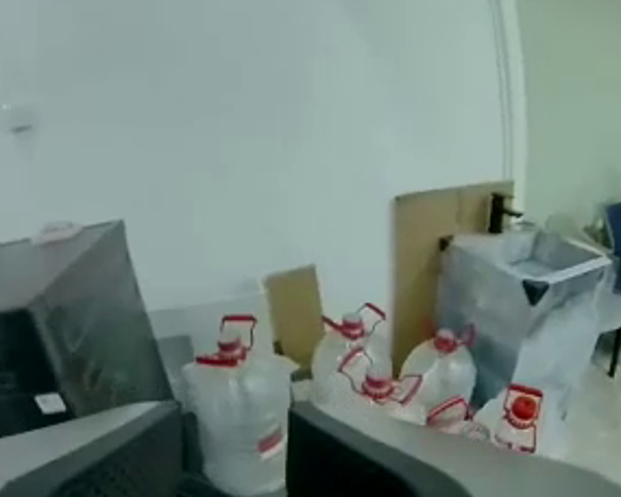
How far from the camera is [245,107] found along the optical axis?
1031 mm

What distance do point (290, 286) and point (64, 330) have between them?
2.978ft

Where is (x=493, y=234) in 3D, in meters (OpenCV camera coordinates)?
(0.787, -0.056, 1.382)

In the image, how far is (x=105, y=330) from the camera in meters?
0.548

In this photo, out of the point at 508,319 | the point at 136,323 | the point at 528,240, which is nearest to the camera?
the point at 136,323

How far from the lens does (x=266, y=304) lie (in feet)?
3.502

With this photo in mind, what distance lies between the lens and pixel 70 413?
14.44 inches

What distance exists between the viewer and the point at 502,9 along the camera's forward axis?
115.7 centimetres

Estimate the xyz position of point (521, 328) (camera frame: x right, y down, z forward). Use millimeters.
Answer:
(674, 248, 990)

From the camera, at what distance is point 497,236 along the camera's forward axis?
4.448 feet

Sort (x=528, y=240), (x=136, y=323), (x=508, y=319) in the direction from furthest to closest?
(x=528, y=240)
(x=508, y=319)
(x=136, y=323)

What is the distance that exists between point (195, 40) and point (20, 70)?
623mm

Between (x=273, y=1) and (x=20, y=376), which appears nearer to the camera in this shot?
(x=20, y=376)

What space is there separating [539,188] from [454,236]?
0.774 m

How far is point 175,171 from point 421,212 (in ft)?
3.120

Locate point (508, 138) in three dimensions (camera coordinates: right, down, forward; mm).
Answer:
(878, -464, 1352)

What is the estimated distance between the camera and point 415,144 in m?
1.248

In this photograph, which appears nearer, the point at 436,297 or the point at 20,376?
the point at 20,376

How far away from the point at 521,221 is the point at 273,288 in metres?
1.111

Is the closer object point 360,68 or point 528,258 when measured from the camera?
point 360,68

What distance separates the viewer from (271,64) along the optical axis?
1008 millimetres

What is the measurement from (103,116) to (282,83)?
0.615 meters

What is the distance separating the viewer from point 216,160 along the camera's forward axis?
1.061 meters
